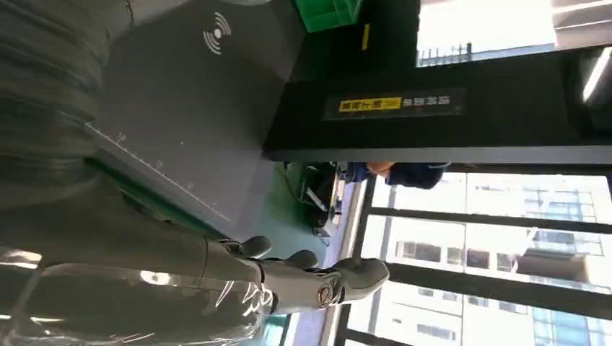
Looking from the camera, how much further away is pixel (469, 98) than pixel (596, 132)?
roughly 0.078 meters
Guess how far pixel (543, 139) is from the lens.
roughly 0.317 meters
please estimate depth for pixel (587, 125)
roughly 0.306 meters
How far back from the lens is pixel (158, 101)?
roughly 0.314 meters
